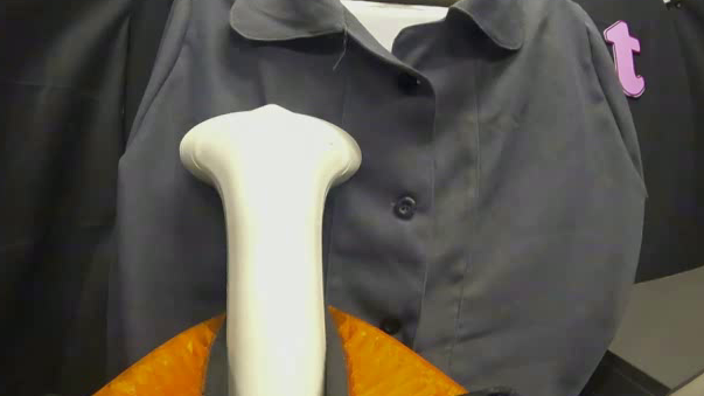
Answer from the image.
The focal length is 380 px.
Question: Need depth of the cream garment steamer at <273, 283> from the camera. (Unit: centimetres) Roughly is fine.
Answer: 13

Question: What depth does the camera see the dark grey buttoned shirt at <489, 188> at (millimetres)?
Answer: 271

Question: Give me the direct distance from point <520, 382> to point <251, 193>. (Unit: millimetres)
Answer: 285

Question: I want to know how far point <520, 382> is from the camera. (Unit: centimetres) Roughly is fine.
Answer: 26

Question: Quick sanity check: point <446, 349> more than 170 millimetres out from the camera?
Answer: Yes.

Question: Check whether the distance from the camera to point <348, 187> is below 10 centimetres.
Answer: No.

